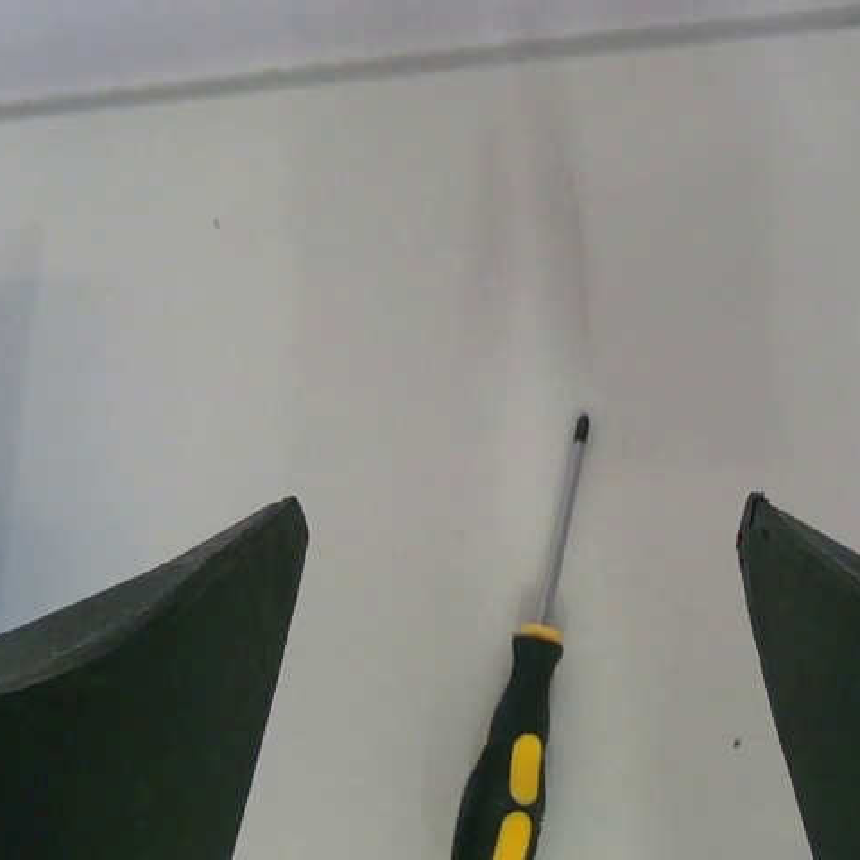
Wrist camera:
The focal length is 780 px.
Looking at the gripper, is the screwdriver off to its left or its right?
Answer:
left
